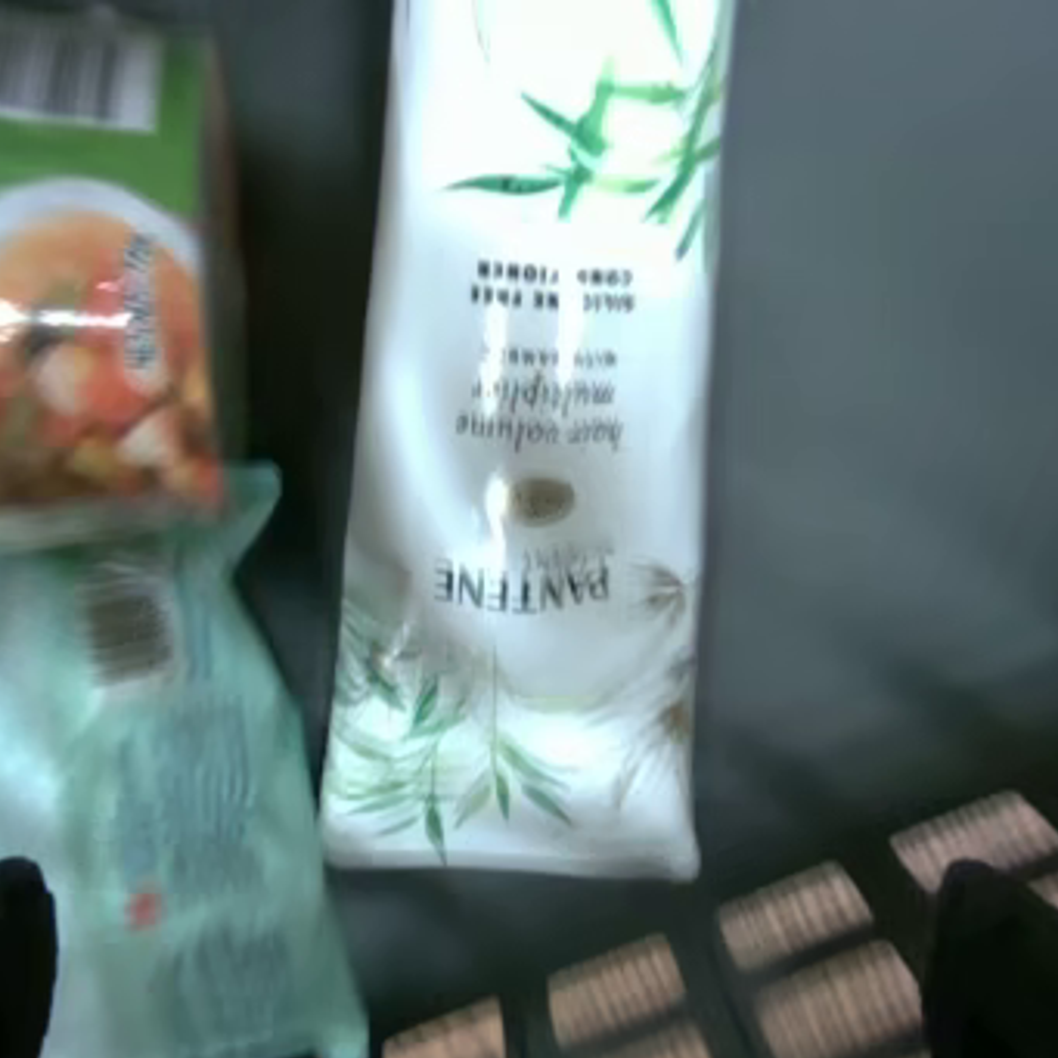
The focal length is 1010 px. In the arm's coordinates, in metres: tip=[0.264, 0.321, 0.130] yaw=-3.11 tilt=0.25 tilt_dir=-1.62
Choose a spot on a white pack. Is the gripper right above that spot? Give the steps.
White pack: pixel (510, 749)
Going straight down, the gripper lands at: (459, 620)
Offset right in the picture ≈ 0.009 m
Offset up in the picture ≈ -0.020 m
Picture right, in the arm's axes = (cos(yaw), sin(yaw)) = (cos(-3.11), sin(-3.11)) = (-1.000, -0.032)
Picture up, in the arm's axes = (-sin(yaw), cos(yaw)) = (0.032, -1.000)
Move = offset right × picture right + offset up × picture up = 0.009 × (-1.000, -0.032) + (-0.020) × (0.032, -1.000) = (-0.010, 0.020) m
New position = tip + move = (0.264, 0.321) + (-0.010, 0.020) = (0.254, 0.341) m
Length of the move = √((-0.010)² + 0.020²) = 0.022 m
Lined up (within 0.02 m)? 0.022 ≥ 0.02, so no
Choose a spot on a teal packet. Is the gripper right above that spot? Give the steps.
Teal packet: pixel (82, 739)
Going straight down, the gripper lands at: (459, 620)
Offset right in the picture ≈ -0.064 m
Offset up in the picture ≈ -0.013 m
Picture right, in the arm's axes = (cos(yaw), sin(yaw)) = (cos(-3.11), sin(-3.11)) = (-1.000, -0.032)
Picture up, in the arm's axes = (-sin(yaw), cos(yaw)) = (0.032, -1.000)
Move = offset right × picture right + offset up × picture up = -0.064 × (-1.000, -0.032) + (-0.013) × (0.032, -1.000) = (0.064, 0.015) m
New position = tip + move = (0.264, 0.321) + (0.064, 0.015) = (0.328, 0.336) m
Length of the move = √(0.064² + 0.015²) = 0.066 m
Lined up (within 0.02 m)? 0.066 ≥ 0.02, so no
